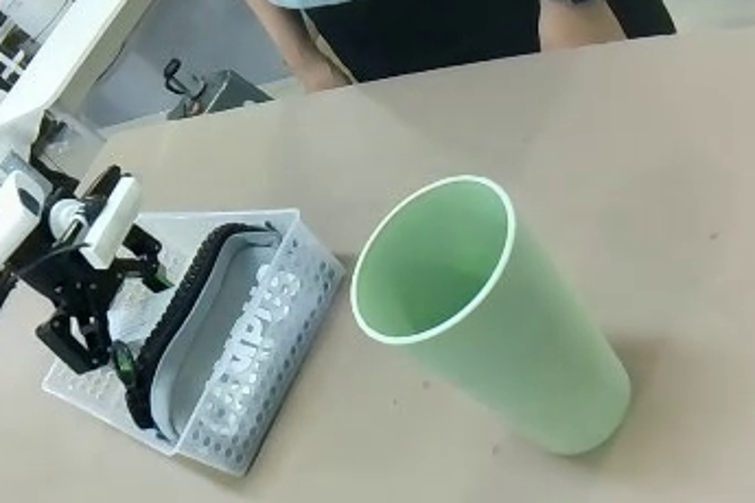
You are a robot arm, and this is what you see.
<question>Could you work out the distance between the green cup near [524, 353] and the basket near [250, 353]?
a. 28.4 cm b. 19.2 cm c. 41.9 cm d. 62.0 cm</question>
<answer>a. 28.4 cm</answer>
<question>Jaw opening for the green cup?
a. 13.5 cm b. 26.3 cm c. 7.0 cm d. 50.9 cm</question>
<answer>c. 7.0 cm</answer>
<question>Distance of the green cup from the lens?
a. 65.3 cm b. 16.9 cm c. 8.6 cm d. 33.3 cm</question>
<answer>d. 33.3 cm</answer>
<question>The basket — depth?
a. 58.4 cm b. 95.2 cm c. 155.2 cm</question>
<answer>a. 58.4 cm</answer>
